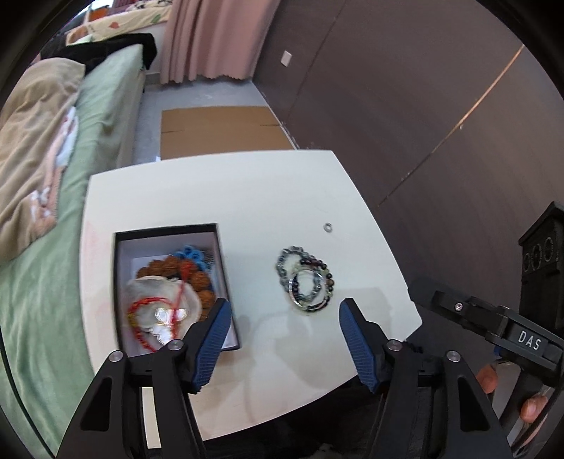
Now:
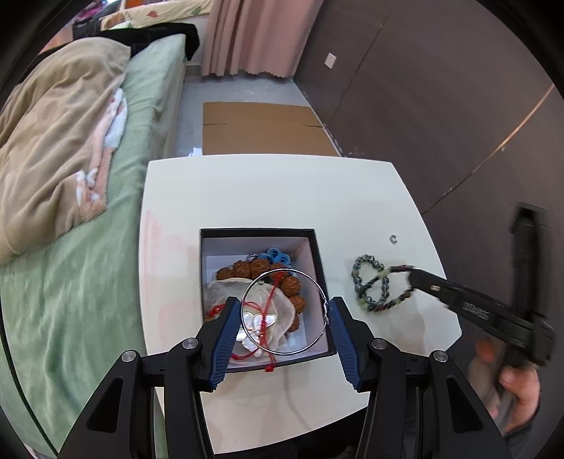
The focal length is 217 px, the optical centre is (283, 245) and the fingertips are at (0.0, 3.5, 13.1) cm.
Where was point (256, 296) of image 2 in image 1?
[167, 291]
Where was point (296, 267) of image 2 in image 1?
[211, 263]
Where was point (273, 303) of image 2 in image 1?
[183, 298]
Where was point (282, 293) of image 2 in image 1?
[192, 288]
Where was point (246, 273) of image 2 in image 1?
[159, 270]
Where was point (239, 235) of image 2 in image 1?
[150, 235]
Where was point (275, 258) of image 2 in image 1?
[187, 256]
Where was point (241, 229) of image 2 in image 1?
[150, 229]
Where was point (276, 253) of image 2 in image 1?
[190, 250]
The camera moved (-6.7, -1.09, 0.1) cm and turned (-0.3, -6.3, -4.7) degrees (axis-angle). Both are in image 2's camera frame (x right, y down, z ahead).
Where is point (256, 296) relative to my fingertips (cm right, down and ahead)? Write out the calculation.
Match in image 1: (167, 291)
Lens distortion: too large to triangulate
Depth by eye: about 19.1 cm
Right of the camera = (x - centre x) * depth / focal length = (256 - 283) * 19.1 / 217 = -2.4 cm
Down from the camera = (y - centre y) * depth / focal length = (296 - 245) * 19.1 / 217 = 4.5 cm
Offset = (right, down, depth) - fingertips = (-2.4, 4.5, 19.1) - (0.0, 3.5, 13.1) = (-2.4, 1.0, 6.0) cm
Is that point where the fingertips would close? no
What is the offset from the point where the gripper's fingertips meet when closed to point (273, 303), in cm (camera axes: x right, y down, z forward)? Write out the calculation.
Match in image 1: (183, 298)
Lens distortion: too large to triangulate
Depth by eye: about 19.3 cm
Right of the camera = (x - centre x) * depth / focal length = (273 - 283) * 19.3 / 217 = -0.9 cm
Down from the camera = (y - centre y) * depth / focal length = (303 - 245) * 19.3 / 217 = 5.2 cm
Offset = (right, down, depth) - fingertips = (-0.9, 5.2, 19.3) - (0.0, 3.5, 13.1) = (-0.9, 1.7, 6.2) cm
Is that point where the fingertips would close? no
